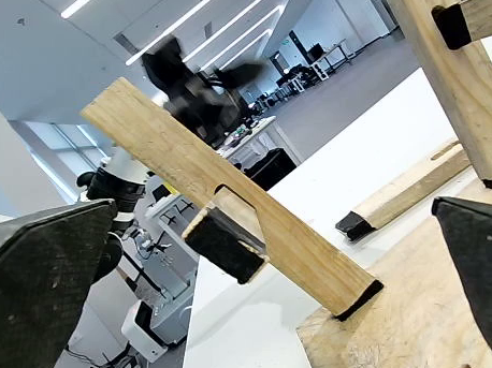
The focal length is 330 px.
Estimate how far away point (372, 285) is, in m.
0.229
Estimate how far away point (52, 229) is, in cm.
6.7
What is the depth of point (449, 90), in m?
0.220
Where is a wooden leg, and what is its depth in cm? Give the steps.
Position in the image: (123, 113)
Edges: (100, 94), (363, 302)
Apparent size = √((363 - 100)² + (302 - 94)²) = 335 px
Physical size ≈ 23.1 cm
Depth = focal length · physical size / apparent size = 330 · 23.1 / 335 = 22.8 cm
